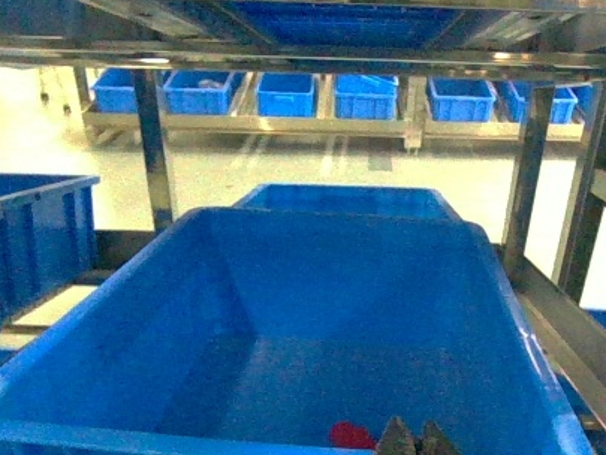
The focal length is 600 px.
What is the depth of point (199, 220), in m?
0.67
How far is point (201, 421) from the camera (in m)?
0.58
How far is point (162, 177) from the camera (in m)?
1.07
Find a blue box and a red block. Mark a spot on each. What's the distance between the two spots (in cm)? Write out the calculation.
Blue box: pixel (89, 380), depth ≈ 41.5 cm
Red block: pixel (349, 436), depth ≈ 51.6 cm
Offset in the image plane ≈ 18.9 cm
Depth offset = 51.6 - 41.5 = 10.1 cm
Total distance = √(offset in the image plane² + depth offset²) = √(18.9² + 10.1²) = 21.4 cm
